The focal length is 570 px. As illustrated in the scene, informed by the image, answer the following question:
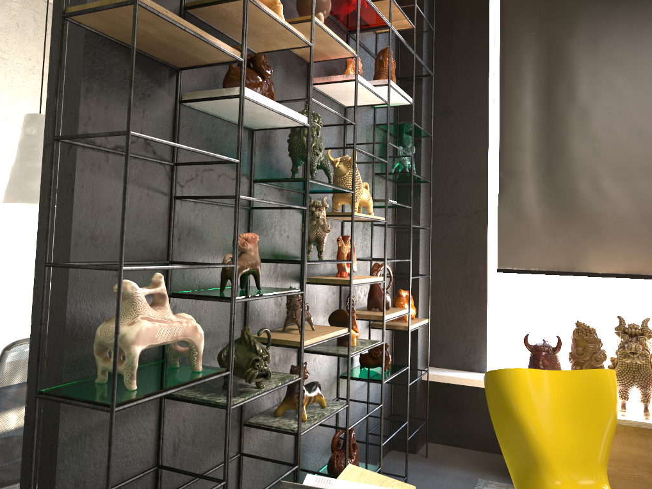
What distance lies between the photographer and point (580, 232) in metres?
3.96

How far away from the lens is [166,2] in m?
1.88

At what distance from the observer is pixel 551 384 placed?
2868mm

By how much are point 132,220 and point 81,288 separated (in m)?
0.27

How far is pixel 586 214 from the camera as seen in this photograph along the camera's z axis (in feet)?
12.9

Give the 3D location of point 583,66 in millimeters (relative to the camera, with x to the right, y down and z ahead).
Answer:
(1830, -1262, 3953)

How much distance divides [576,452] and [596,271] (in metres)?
1.58

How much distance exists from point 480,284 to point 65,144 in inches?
131

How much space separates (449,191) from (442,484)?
6.69 feet

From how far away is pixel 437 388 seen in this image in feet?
14.4

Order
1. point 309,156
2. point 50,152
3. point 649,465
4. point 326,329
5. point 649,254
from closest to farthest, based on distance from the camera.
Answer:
point 50,152 < point 309,156 < point 326,329 < point 649,465 < point 649,254

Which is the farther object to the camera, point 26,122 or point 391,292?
point 391,292

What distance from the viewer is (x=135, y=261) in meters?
1.80

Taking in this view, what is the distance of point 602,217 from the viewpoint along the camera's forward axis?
153 inches

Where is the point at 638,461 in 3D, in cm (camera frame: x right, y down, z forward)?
(176, 122, 329)

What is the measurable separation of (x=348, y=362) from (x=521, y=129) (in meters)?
2.41

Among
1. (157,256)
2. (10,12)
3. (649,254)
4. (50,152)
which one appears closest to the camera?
(10,12)

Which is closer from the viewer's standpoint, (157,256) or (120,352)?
(120,352)

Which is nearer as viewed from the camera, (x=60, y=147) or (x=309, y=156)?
(x=60, y=147)

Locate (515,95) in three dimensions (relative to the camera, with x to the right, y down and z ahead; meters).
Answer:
(1.42, -1.11, 4.17)

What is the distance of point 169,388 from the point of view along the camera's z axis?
1.58 m

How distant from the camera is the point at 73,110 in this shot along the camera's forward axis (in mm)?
1585

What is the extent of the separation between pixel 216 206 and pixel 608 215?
114 inches
